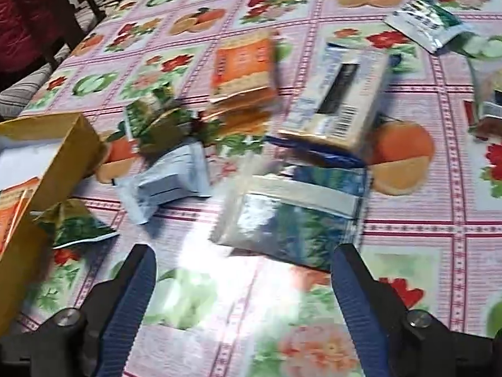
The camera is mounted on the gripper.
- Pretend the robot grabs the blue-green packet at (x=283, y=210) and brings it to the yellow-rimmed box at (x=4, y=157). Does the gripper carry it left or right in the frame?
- left
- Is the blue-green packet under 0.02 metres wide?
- no
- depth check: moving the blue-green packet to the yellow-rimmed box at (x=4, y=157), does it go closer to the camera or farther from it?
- farther
